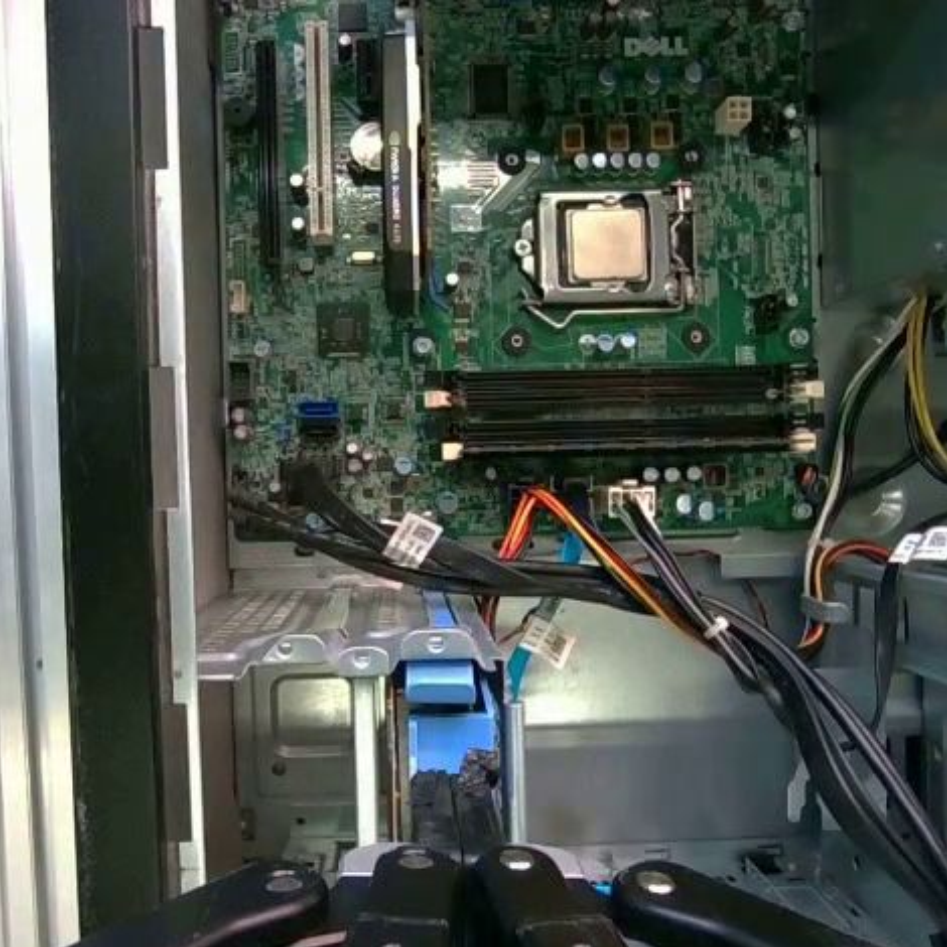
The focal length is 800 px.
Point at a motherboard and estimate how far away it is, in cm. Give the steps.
Location: (516, 220)
Opposite edges: (228, 267), (810, 267)
Apparent size = 810 − 228 = 582 px
Physical size ≈ 24.3 cm
Depth = focal length × physical size ÷ apparent size = 800 × 24.3 ÷ 582 = 33.4 cm
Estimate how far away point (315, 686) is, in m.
0.346
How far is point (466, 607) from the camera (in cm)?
25.9
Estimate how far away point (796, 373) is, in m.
0.322
